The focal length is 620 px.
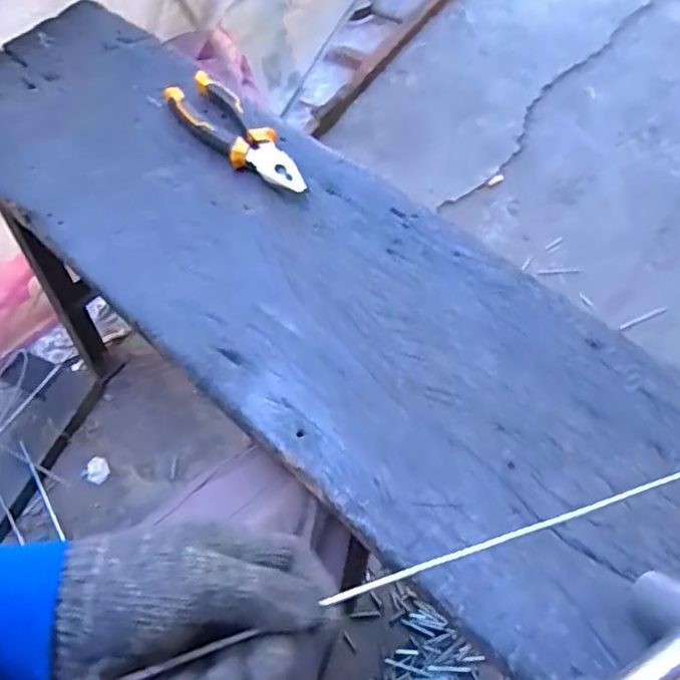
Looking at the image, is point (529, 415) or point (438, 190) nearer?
point (529, 415)

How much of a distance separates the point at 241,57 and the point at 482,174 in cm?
45.5

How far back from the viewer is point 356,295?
0.512 meters

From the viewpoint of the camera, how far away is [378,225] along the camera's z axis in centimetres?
54.8

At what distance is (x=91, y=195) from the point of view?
1.893 ft

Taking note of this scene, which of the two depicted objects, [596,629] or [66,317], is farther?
[66,317]

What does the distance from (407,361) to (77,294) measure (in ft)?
1.833

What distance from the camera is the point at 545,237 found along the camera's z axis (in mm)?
1024

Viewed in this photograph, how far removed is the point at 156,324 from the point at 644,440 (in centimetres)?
37.8

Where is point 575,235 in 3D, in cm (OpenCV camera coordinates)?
(38.5, -17.1, 102.0)

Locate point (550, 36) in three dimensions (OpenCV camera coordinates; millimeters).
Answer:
(428, -618, 1271)

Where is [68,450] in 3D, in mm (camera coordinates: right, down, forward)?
(-387, 158, 888)

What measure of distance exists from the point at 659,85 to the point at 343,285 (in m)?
0.989

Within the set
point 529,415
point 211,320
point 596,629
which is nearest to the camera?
point 596,629

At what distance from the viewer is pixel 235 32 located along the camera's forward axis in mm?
1045

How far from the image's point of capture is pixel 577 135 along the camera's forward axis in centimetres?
112.2

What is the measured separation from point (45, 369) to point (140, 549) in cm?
73.2

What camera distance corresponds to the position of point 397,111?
1189 millimetres

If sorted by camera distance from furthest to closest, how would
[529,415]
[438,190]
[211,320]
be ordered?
[438,190], [211,320], [529,415]

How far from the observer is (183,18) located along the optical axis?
0.957m

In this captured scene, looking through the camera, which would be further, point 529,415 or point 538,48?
point 538,48

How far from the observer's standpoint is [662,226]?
101.3 centimetres

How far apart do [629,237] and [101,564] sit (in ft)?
3.159
